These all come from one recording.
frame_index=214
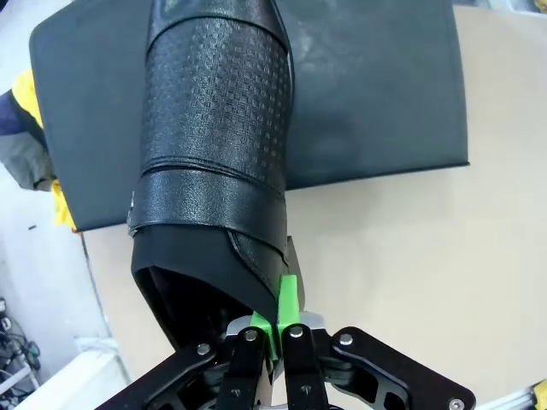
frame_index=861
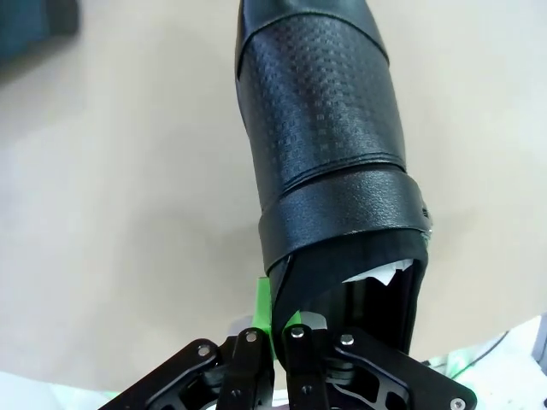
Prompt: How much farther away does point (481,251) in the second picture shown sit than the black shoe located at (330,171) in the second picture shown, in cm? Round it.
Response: approximately 18 cm

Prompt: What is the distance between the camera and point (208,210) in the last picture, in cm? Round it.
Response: approximately 27 cm

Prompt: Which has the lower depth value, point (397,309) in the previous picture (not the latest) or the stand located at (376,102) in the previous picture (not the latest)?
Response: the stand located at (376,102) in the previous picture (not the latest)

